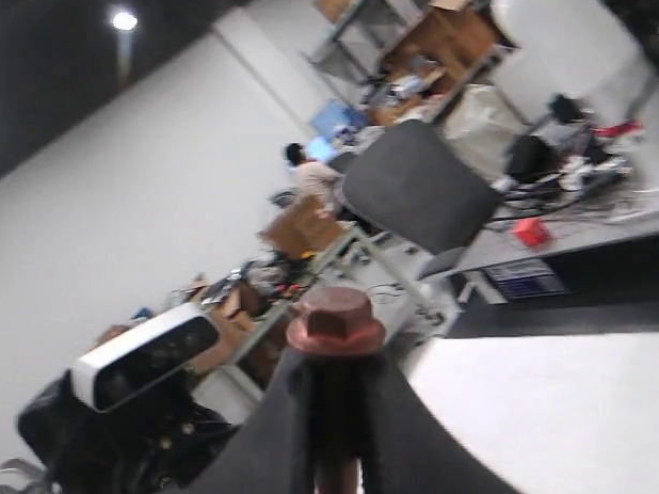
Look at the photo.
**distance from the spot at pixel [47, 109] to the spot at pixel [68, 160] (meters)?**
~0.36 meters

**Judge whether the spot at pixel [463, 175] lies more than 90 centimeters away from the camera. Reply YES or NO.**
YES

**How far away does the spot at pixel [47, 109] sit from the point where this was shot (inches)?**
~133 inches

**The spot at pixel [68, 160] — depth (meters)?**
~3.39 meters

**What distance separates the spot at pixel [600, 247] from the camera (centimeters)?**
~69 centimeters

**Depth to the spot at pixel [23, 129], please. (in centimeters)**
~331 centimeters

